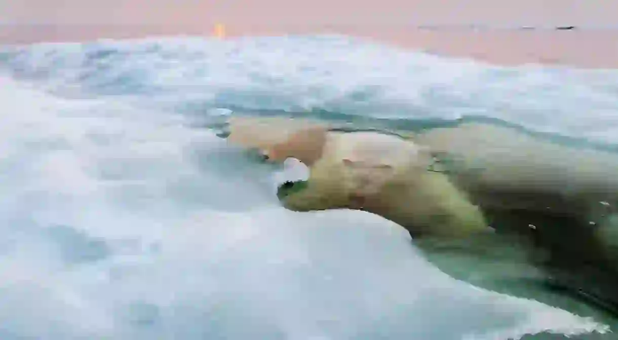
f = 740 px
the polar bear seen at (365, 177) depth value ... 2.56 m.
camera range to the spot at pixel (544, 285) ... 2.00 m.
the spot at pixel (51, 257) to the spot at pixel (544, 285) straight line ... 1.35 m.
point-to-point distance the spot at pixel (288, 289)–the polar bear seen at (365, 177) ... 0.74 m.
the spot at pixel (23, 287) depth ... 1.90 m.
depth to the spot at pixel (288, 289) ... 1.92 m.
